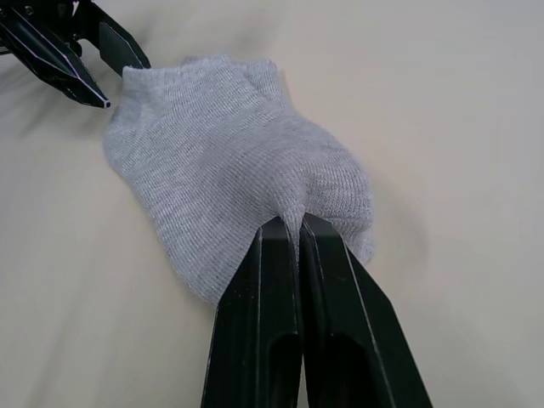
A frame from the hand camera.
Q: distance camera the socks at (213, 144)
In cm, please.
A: Roughly 14.7cm from the viewpoint.
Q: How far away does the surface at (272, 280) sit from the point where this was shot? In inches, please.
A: The surface at (272, 280) sits about 2.6in away.
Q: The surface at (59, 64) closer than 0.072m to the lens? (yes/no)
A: No
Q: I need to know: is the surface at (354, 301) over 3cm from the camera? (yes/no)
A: Yes
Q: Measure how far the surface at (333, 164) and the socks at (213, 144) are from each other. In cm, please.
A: Somewhere around 6.0cm.
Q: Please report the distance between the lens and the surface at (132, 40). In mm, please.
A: 210mm or so.
